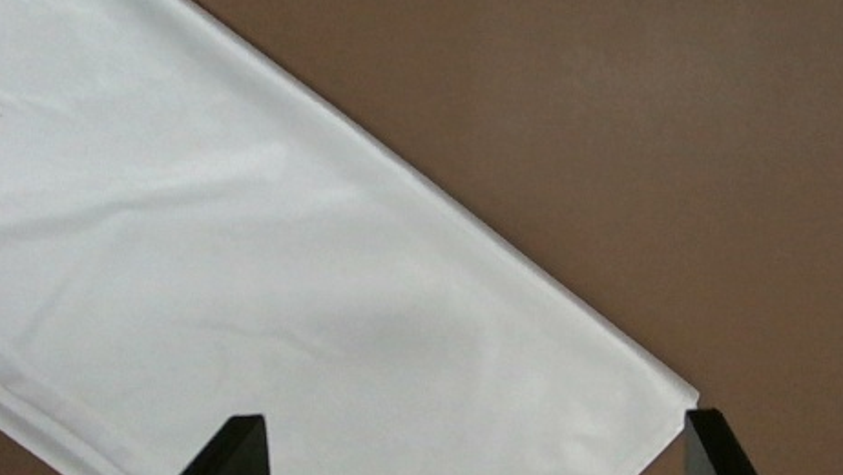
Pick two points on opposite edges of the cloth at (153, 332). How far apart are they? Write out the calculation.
True size ≈ 36.6 cm
Opposite edges: (53, 467), (326, 104)
Size in pixels = √((326 - 53)² + (467 - 104)²) = 454 px
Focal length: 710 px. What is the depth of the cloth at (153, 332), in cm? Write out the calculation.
Distance = focal length × true size / size in pixels = 710 × 36.6 / 454 = 57.2 cm
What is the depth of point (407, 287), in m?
0.562
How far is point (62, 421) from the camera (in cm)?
56.2
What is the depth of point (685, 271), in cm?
56.2
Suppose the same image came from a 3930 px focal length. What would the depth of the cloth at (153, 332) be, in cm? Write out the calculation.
Distance = focal length × true size / size in pixels = 3930 × 36.6 / 454 = 316.8 cm
